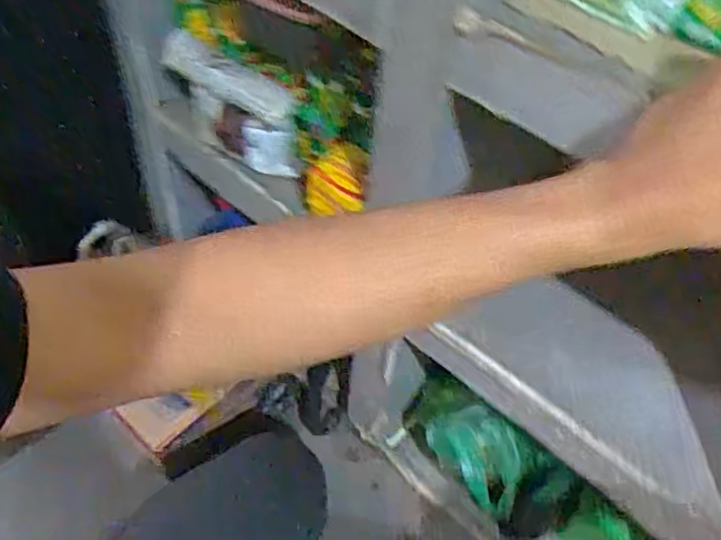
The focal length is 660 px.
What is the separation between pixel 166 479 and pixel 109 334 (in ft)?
1.926

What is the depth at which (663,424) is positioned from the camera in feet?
2.100

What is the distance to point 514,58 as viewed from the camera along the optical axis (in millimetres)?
436

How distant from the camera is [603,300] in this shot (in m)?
0.660

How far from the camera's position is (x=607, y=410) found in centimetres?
65.3

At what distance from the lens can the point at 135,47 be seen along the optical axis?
763 mm

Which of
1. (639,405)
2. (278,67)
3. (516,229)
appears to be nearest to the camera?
(516,229)

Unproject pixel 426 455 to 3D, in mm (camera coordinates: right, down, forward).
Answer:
(91, 256, 915)

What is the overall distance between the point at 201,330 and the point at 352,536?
685mm

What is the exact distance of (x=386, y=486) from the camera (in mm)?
935

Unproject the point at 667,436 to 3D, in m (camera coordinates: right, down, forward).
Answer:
(0.294, 0.160, 0.636)

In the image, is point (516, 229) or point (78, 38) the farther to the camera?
point (78, 38)

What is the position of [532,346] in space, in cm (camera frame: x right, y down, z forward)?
(17.7, 7.9, 68.2)

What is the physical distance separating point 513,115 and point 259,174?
41.4 cm

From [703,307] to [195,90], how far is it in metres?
0.585

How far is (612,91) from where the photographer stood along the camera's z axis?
39.7 cm

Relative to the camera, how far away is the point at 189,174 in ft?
3.021

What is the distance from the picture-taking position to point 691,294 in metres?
0.616

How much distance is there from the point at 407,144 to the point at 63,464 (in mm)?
591

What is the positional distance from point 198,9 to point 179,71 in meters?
0.075

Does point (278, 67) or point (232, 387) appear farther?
point (232, 387)

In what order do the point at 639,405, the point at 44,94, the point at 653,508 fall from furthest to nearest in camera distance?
the point at 44,94, the point at 639,405, the point at 653,508
